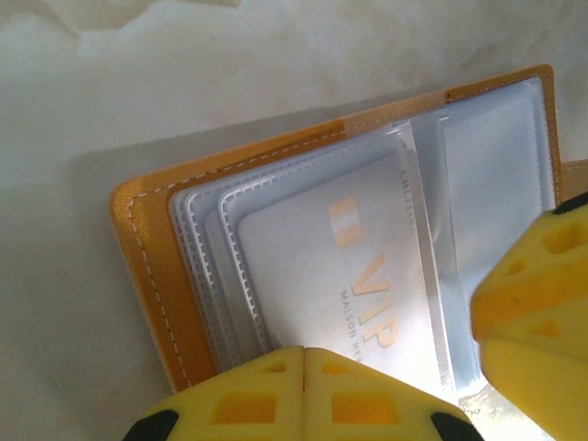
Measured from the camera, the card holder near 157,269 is 8.3 cm away.
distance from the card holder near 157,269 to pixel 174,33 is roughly 4.9 cm
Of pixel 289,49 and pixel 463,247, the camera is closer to pixel 289,49.
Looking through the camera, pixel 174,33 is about 8.4 cm away.
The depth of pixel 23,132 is 7.2 cm.
